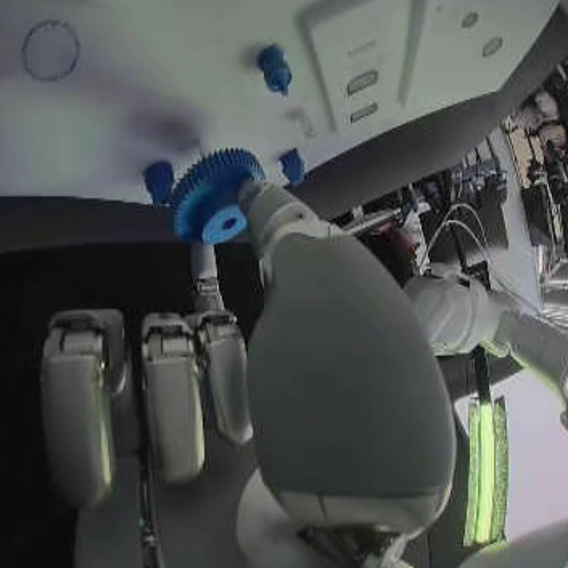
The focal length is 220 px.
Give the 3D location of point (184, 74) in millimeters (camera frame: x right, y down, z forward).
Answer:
(-46, -82, 80)

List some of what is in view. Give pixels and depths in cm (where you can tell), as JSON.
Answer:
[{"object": "gear", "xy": [216, 197]}, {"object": "small blue peg", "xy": [160, 177], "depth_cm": 12.7}]

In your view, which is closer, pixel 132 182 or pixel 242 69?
pixel 242 69

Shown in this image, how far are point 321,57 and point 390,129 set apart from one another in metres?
0.153

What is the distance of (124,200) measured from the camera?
0.456ft

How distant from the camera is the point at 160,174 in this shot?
0.127m

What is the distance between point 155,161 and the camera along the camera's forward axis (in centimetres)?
12.4

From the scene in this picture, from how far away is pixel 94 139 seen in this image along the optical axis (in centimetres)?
7.8

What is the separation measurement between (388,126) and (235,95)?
16.9 cm

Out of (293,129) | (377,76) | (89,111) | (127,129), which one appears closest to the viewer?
(89,111)

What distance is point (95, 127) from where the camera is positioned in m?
0.073

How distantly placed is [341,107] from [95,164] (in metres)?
0.171

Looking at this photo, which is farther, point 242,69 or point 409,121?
point 409,121

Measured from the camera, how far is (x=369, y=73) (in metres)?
0.112

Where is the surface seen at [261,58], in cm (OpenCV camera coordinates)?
(-0.9, -9.3, 8.9)

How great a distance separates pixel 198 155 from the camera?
14.3cm

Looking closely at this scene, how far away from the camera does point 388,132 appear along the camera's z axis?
0.697 ft

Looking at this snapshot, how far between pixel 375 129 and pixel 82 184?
25.6 centimetres
